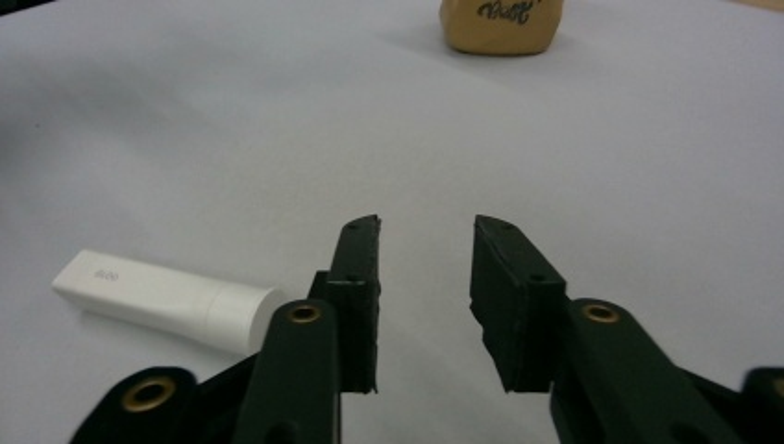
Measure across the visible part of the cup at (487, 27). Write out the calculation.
True size ≈ 7.6 cm
Edge pixels: (442, 27), (557, 27)
Apparent size = 557 - 442 = 115 px
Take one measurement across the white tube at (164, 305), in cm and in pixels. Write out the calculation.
True size ≈ 2.2 cm
Edge pixels: (160, 330), (172, 268)
Apparent size = √((172 - 160)² + (330 - 268)²) = 63 px
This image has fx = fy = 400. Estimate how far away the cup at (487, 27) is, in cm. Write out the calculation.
Distance = focal length × true size / apparent size = 400 × 7.6 / 115 = 26.4 cm
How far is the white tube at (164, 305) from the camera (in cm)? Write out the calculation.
Distance = focal length × true size / apparent size = 400 × 2.2 / 63 = 14.0 cm
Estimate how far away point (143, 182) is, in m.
0.217
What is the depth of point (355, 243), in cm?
9.0
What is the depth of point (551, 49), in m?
0.284
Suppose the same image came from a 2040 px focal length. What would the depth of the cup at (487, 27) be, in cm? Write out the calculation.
Distance = focal length × true size / apparent size = 2040 × 7.6 / 115 = 134.8 cm
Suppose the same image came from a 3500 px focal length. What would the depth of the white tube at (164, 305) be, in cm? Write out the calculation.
Distance = focal length × true size / apparent size = 3500 × 2.2 / 63 = 122.2 cm
